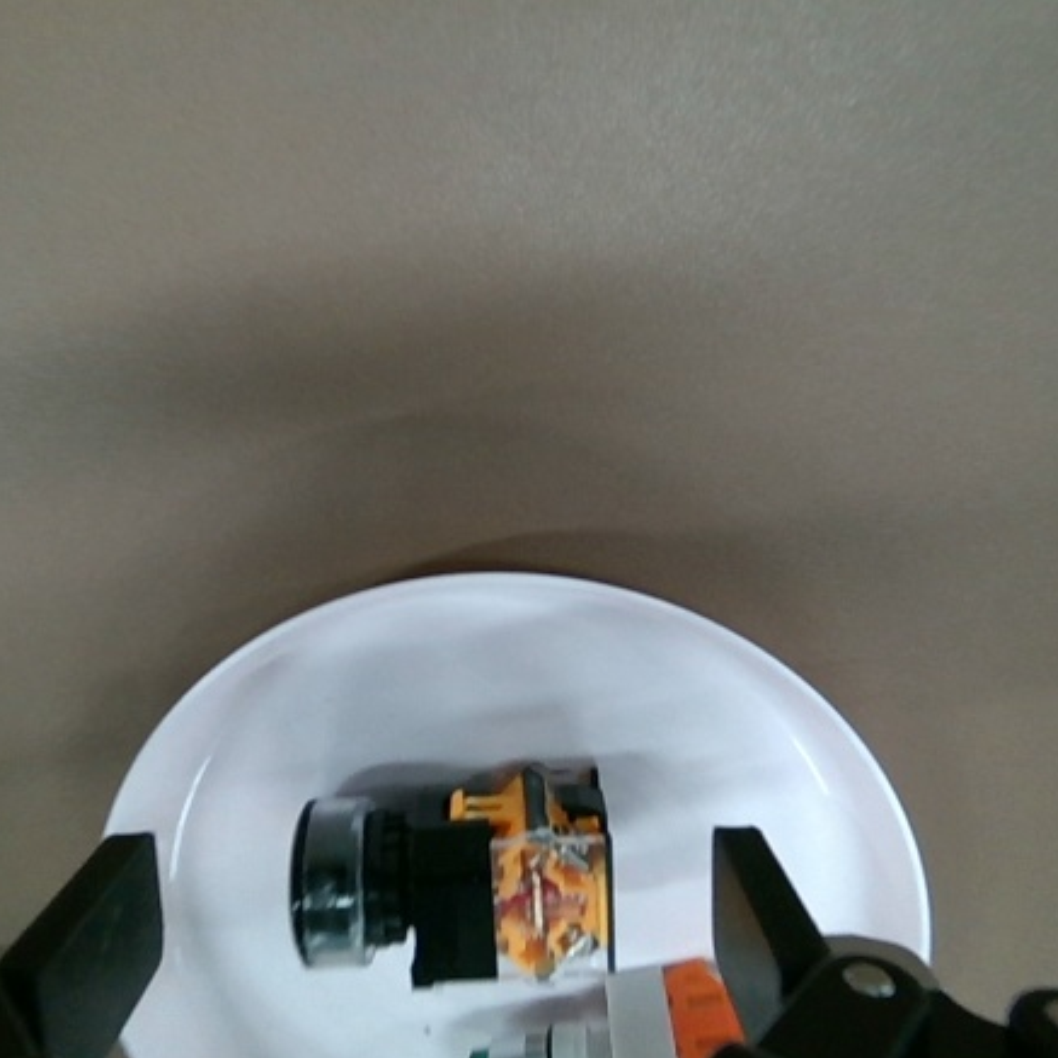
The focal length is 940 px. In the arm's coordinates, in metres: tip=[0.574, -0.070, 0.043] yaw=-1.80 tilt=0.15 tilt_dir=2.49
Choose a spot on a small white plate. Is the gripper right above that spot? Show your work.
Small white plate: pixel (461, 671)
Going straight down, the gripper lands at: (459, 717)
Gap right in the image: about 0.001 m
Gap up in the image: about 0.012 m
Image right, in the arm's axes = (cos(yaw), sin(yaw)) = (cos(-1.80), sin(-1.80)) = (-0.227, -0.974)
Image up, in the arm's axes = (-sin(yaw), cos(yaw)) = (0.974, -0.227)
Move = gap right * image right + gap up * image up = 0.001 * (-0.227, -0.974) + 0.012 * (0.974, -0.227) = (0.011, -0.004) m
Goal = tip + move = (0.574, -0.070) + (0.011, -0.004) = (0.585, -0.074) m
Distance to move = sqrt(0.011^2 + (-0.004)^2) = 0.012 m
Lined up (within 0.02 m)? 0.012 < 0.02, so yes
